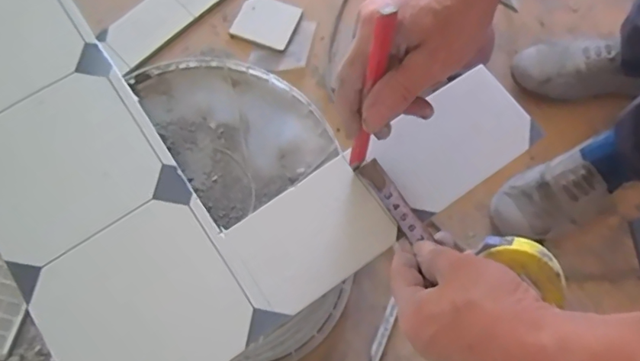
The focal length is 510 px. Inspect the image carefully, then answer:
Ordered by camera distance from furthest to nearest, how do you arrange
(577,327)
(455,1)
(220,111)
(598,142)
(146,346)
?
(598,142)
(220,111)
(146,346)
(455,1)
(577,327)

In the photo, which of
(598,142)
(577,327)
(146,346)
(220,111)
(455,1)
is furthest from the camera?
(598,142)

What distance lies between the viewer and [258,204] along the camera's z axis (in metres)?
0.410

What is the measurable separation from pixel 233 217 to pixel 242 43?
1.709 ft

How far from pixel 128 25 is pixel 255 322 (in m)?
0.683

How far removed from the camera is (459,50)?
1.034ft

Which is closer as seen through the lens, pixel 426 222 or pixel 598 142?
pixel 426 222

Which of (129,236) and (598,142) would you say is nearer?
(129,236)

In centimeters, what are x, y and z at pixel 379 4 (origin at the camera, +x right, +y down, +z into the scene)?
(3.6, -10.8, 31.3)

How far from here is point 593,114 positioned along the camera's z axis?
80.0 cm

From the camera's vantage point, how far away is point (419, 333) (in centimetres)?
31.4

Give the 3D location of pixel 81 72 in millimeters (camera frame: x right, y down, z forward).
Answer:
(-200, -90, 429)

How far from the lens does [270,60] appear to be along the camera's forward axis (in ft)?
2.765

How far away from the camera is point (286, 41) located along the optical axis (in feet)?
2.810

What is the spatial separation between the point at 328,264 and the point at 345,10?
23.92 inches

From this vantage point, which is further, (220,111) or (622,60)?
(622,60)

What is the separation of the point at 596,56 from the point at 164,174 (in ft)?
2.271

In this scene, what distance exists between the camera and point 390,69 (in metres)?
0.328

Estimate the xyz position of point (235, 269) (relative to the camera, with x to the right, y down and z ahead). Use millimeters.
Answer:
(-63, 66, 378)

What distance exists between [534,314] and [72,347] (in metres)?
0.304

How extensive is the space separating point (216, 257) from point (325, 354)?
38.0 centimetres

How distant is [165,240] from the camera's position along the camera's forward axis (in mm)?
384

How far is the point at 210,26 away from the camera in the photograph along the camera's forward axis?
2.873ft
